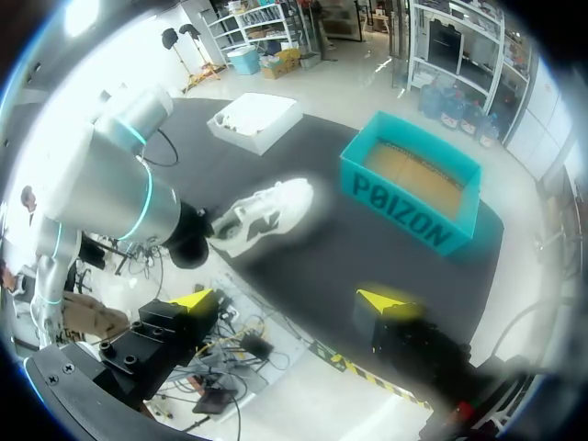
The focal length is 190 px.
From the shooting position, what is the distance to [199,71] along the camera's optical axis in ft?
11.27

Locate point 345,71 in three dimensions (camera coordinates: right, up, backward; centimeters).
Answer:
(94.8, 248.0, -235.3)

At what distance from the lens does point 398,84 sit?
1.99 m

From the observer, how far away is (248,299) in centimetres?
117.4

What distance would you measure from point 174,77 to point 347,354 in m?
5.46

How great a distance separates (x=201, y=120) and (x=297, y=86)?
2016 mm

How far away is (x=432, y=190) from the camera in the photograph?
1.698 ft

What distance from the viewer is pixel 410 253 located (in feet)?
1.54

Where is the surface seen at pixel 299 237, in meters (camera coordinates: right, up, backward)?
(0.035, -0.044, -0.573)

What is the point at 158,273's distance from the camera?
61.69 inches

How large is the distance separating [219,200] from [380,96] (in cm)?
245.3

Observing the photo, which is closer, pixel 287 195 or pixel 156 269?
pixel 287 195

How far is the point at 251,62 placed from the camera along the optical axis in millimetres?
2745

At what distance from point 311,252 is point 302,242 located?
42 mm

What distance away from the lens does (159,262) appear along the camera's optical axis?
161.7 centimetres

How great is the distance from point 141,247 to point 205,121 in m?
1.63

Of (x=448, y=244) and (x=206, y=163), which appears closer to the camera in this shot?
(x=448, y=244)

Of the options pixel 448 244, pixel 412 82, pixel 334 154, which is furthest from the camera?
pixel 412 82

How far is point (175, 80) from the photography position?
123.70 inches

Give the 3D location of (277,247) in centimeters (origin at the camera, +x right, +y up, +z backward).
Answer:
(-3.3, -7.4, -57.6)

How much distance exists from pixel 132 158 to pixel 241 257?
47.4 centimetres

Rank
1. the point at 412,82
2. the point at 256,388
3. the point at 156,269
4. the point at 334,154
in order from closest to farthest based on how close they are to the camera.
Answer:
1. the point at 334,154
2. the point at 256,388
3. the point at 156,269
4. the point at 412,82

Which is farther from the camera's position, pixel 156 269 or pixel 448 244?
pixel 156 269
